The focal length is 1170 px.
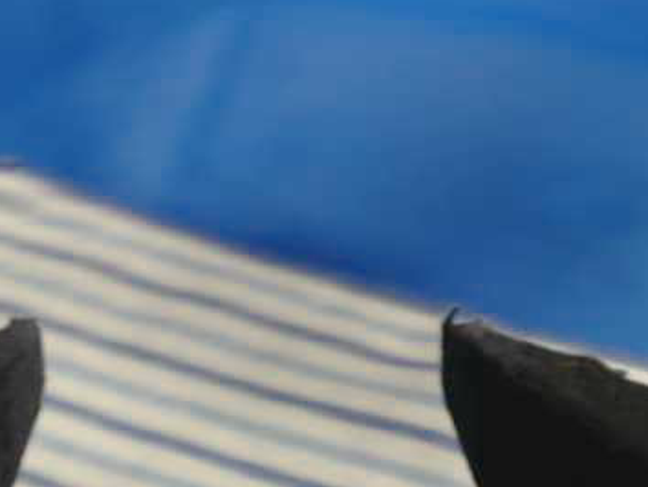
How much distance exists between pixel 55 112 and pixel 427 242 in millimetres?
156

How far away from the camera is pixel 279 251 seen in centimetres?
42.1

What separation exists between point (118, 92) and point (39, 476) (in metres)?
0.180

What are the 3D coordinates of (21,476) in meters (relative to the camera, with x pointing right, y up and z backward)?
(-0.093, -0.072, -0.351)

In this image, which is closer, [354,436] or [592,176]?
[354,436]

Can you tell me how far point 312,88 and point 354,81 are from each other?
1.8 centimetres

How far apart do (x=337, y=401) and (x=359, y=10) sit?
20.8cm

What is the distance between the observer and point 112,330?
1.280 ft

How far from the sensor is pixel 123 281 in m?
0.405

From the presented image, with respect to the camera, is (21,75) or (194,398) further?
(21,75)

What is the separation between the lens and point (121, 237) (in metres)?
0.418

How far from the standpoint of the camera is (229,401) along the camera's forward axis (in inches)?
14.79

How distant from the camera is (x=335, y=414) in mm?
375

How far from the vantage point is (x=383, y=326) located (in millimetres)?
402

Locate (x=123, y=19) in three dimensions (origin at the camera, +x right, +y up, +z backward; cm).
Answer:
(-8.6, 9.7, -50.2)

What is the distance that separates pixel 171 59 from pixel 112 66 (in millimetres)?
25

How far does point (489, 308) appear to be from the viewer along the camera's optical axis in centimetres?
41.2

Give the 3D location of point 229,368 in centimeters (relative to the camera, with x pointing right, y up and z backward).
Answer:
(-3.1, -4.2, -38.4)

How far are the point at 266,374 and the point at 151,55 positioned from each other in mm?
168

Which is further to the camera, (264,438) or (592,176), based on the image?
(592,176)

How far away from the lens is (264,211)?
43.4 centimetres
